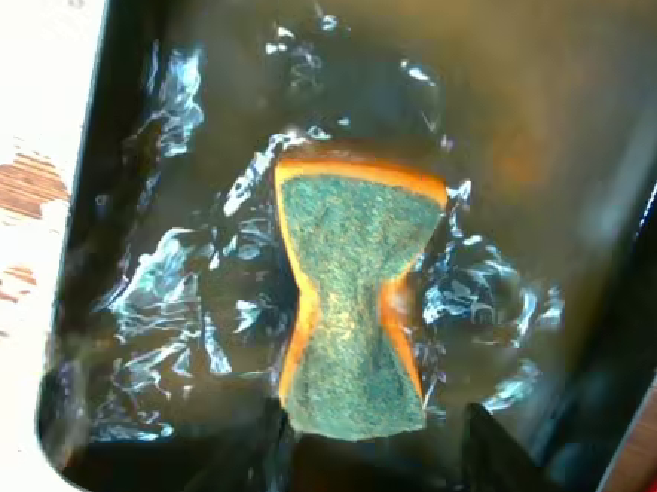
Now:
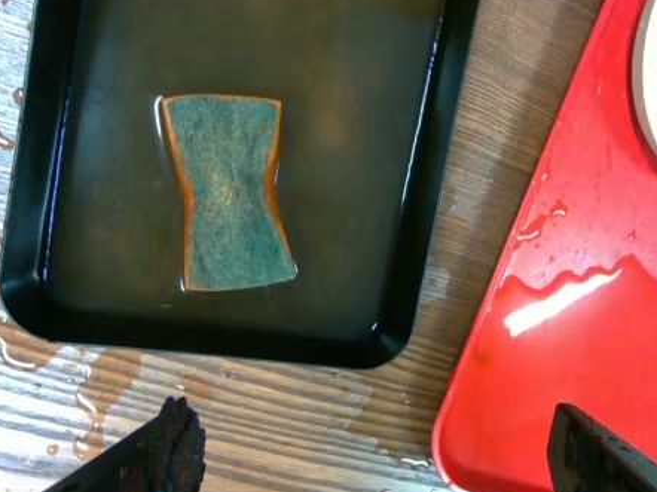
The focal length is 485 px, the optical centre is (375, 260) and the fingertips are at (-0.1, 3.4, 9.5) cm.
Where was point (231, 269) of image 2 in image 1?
[338, 416]
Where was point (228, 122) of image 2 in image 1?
[364, 219]
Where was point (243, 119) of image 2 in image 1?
[387, 219]
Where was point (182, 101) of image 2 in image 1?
[302, 186]
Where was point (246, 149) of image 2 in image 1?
[381, 259]
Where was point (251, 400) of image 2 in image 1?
out of view
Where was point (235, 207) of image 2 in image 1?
[356, 340]
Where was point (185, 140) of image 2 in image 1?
[300, 239]
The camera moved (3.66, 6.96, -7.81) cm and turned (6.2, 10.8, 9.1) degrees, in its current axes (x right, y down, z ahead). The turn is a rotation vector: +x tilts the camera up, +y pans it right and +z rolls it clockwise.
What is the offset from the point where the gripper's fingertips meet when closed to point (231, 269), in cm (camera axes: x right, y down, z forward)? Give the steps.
Match in image 1: (338, 416)
Lens distortion: small
With the camera's turn undone = (338, 416) rotated by (-6.2, -10.8, -9.1) degrees = (272, 493)
Shift in y = 493 − 269 = 224 px
Pixels from centre = 493 − 260 = 233 px
Depth = (focal length × move down − pixels from centre × move ahead) / shift = (485 × 6.96 − 233 × (-7.81)) / 224 = (3375.6 − (-1819.73)) / 224 = 5195.33 / 224 = 23.2 cm
Right of the camera = (x − centre x) × depth / focal length = (231 − 375) × 23.2 / 485 = -6.9 cm
Down from the camera = (y − centre y) × depth / focal length = (269 − 260) × 23.2 / 485 = 0.4 cm
From the fingertips = (right, down, depth) − fingertips = (-6.9, 0.4, 23.2) − (-0.1, 3.4, 9.5) = (-6.8, -3.0, 13.7) cm
Between the fingers? no
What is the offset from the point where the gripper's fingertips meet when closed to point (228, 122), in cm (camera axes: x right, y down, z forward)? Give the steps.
Match in image 1: (364, 219)
Lens distortion: small
With the camera's turn undone = (364, 219) rotated by (-6.2, -10.8, -9.1) degrees = (269, 281)
Shift in y = 281 − 122 = 159 px
Pixels from centre = 281 − 260 = 21 px
Depth = (focal length × move down − pixels from centre × move ahead) / shift = (485 × 6.96 − 21 × (-7.81)) / 159 = (3375.6 − (-164.01)) / 159 = 3539.61 / 159 = 22.3 cm
Right of the camera = (x − centre x) × depth / focal length = (228 − 375) × 22.3 / 485 = -6.8 cm
Down from the camera = (y − centre y) × depth / focal length = (122 − 260) × 22.3 / 485 = -6.3 cm
From the fingertips = (right, down, depth) − fingertips = (-6.8, -6.3, 22.3) − (-0.1, 3.4, 9.5) = (-6.7, -9.7, 12.8) cm
Between the fingers? no
